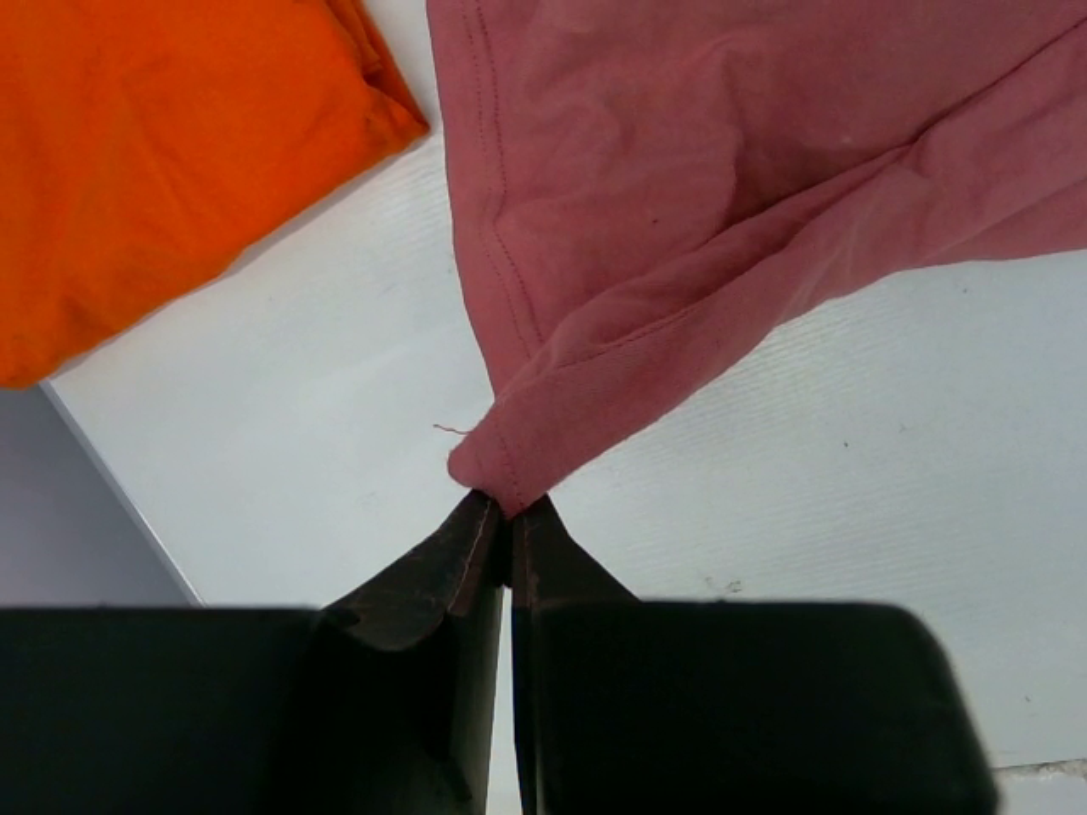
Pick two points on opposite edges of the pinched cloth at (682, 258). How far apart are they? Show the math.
Physical span: about 20.0 cm
Endpoints: (456, 258), (1016, 258)
Span in the image = 1016 - 456 = 560 px
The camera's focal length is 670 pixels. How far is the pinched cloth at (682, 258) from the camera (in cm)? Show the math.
Distance = focal length * physical span / span in the image = 670 * 20.0 / 560 = 23.9 cm
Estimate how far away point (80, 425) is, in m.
0.346
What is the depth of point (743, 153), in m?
0.219
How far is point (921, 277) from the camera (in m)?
0.240
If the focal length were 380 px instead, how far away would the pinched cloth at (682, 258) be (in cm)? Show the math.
Distance = focal length * physical span / span in the image = 380 * 20.0 / 560 = 13.6 cm
